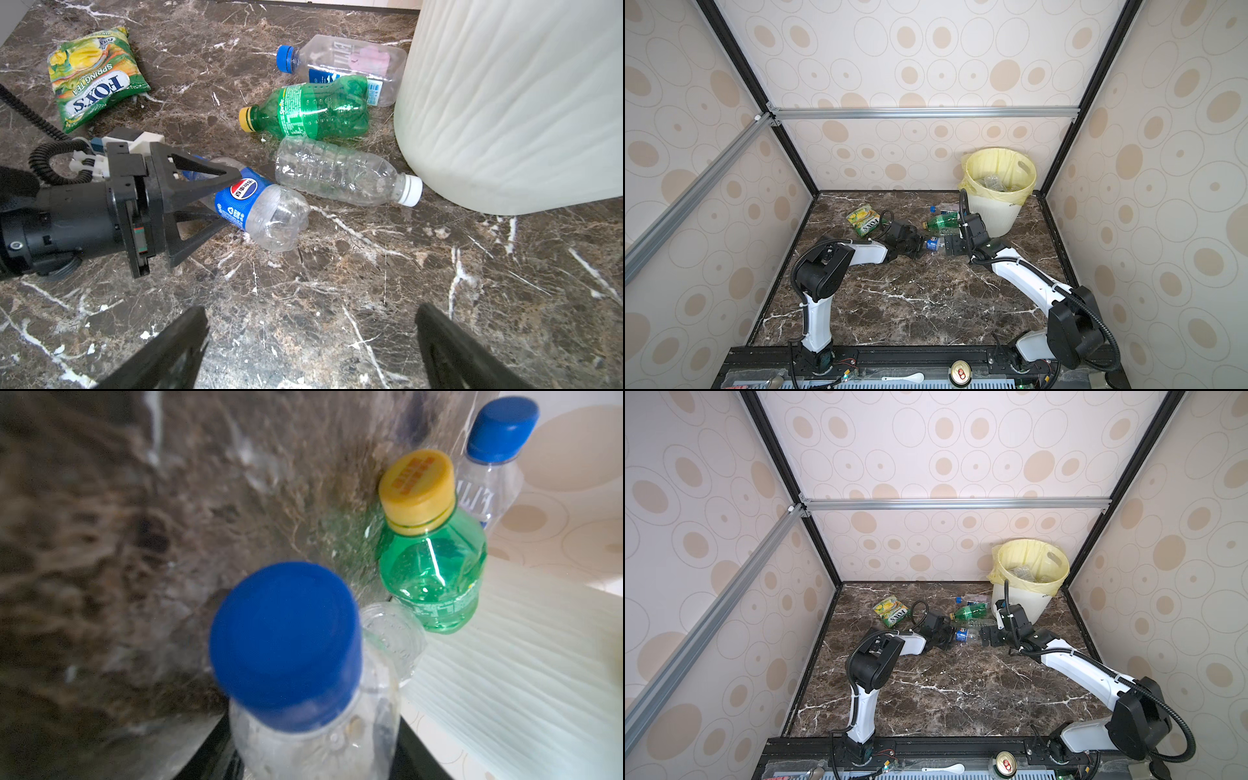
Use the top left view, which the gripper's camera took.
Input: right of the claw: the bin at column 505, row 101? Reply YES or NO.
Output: YES
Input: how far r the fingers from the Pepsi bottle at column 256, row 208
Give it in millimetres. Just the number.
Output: 125
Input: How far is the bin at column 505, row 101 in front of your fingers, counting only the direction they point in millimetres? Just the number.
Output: 72
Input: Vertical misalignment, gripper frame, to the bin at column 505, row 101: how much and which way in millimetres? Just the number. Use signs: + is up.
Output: 75
